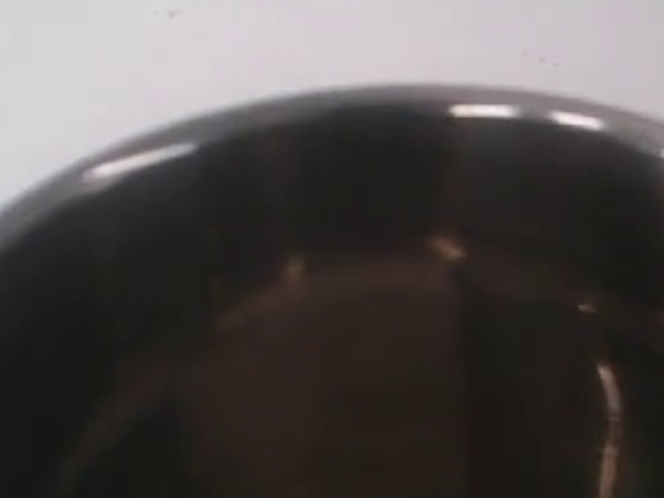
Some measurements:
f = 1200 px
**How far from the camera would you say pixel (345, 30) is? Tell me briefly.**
33 centimetres, roughly.

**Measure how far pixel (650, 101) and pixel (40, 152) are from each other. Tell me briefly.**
Estimated: 17 centimetres.

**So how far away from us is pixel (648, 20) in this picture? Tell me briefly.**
Looks like 31 centimetres.

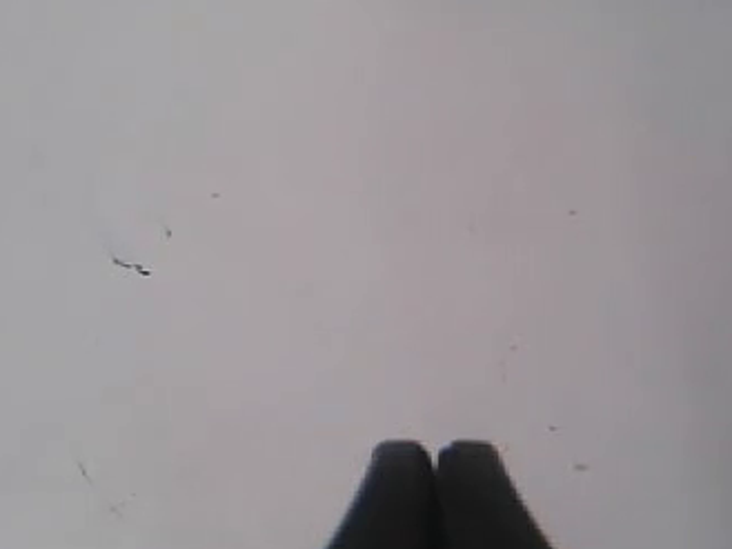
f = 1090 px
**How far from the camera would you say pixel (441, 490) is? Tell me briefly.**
10 centimetres, roughly.

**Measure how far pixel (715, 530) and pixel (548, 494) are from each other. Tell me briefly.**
Estimated: 5 centimetres.

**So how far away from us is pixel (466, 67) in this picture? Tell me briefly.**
Looks like 40 centimetres.

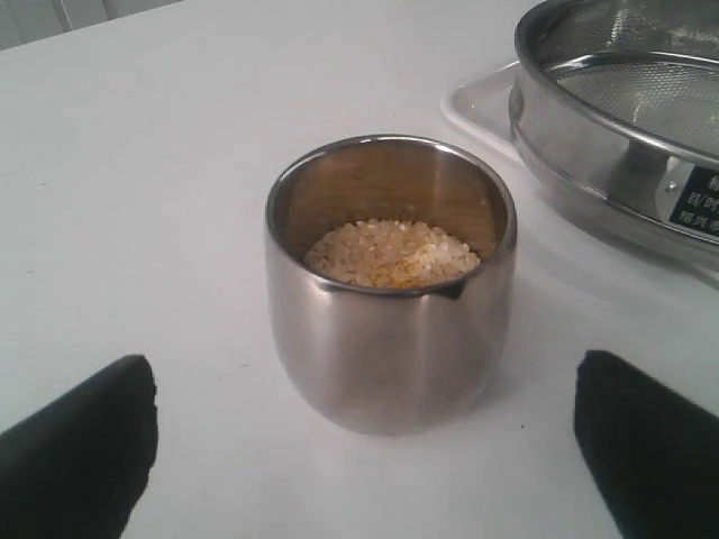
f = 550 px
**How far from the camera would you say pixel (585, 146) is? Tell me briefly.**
22 centimetres, roughly.

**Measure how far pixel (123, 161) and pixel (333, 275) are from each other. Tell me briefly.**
Estimated: 19 centimetres.

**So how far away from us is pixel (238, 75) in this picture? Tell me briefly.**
Looks like 37 centimetres.

